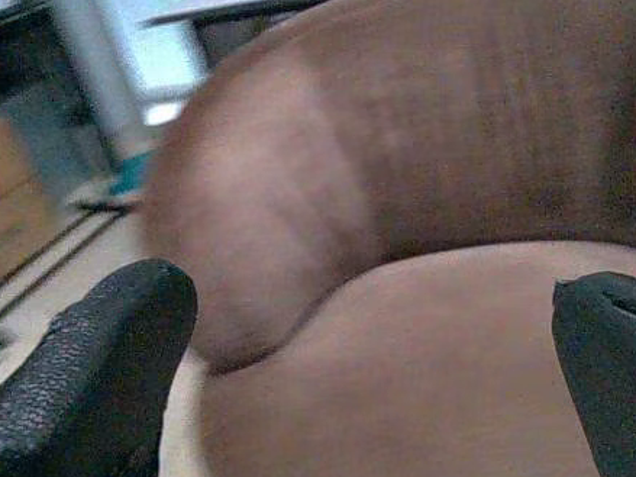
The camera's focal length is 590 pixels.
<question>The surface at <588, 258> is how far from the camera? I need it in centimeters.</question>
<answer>76.9 cm.</answer>
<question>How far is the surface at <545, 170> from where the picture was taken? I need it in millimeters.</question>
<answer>782 mm.</answer>
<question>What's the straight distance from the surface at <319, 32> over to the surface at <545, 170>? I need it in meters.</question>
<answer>0.360 m.</answer>
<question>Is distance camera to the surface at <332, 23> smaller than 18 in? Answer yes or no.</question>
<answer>No.</answer>
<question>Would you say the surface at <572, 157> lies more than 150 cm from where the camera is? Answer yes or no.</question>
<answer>No.</answer>
